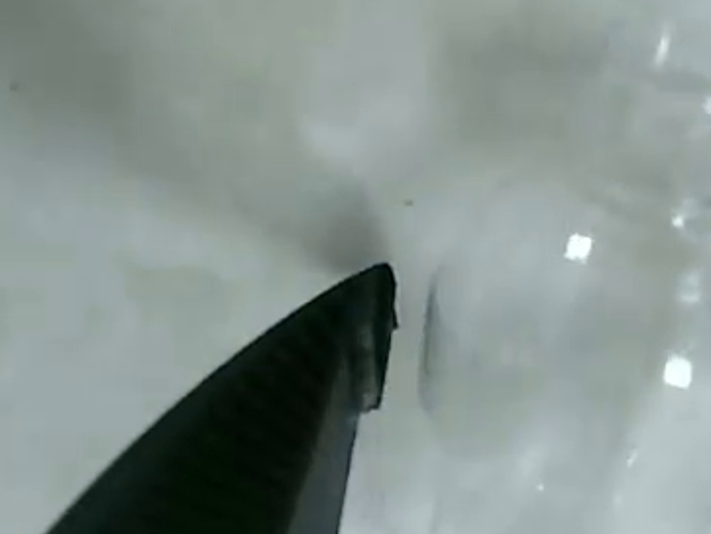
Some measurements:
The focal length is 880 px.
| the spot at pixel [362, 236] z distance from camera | 12.9 centimeters. |
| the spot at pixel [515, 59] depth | 11.0 centimeters. |
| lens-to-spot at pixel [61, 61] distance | 12.4 centimeters. |
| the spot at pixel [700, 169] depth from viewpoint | 11.2 centimeters. |
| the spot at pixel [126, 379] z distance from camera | 15.2 centimeters. |
